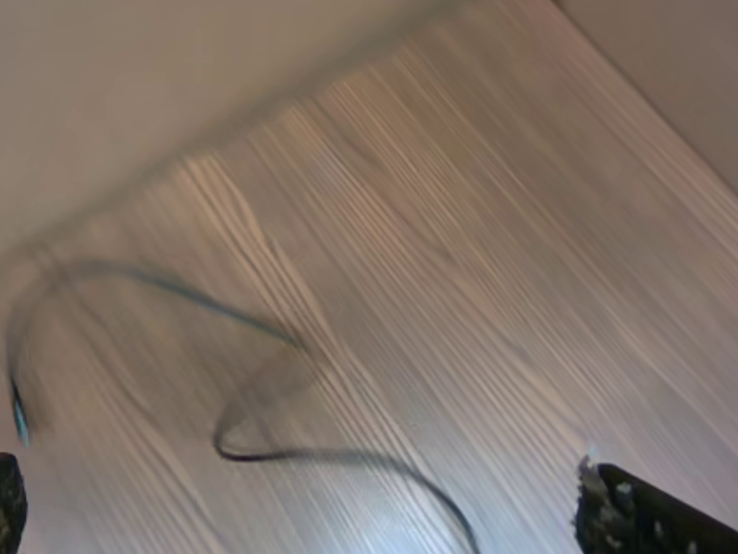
Is the gap between the camera and pixel (565, 493) smaller than 8 inches? (yes/no)
No
Is the gap between the camera and pixel (6, 290) smaller than 40 inches? (yes/no)
Yes
What's the depth to pixel (491, 521)?
Roughly 18 inches from the viewpoint.
Pixel (698, 449) is how far from the camera?
That's 19 inches.
Find the depth of pixel (212, 211).
Approximately 20 inches.
How far does the camera sit from pixel (142, 234)?
The camera is 19 inches from pixel (142, 234).
What is the direct line distance between pixel (565, 493) and pixel (142, 234)?
They're about 16 inches apart.
For this image, determine the depth of pixel (628, 214).
Pixel (628, 214) sits about 21 inches away.
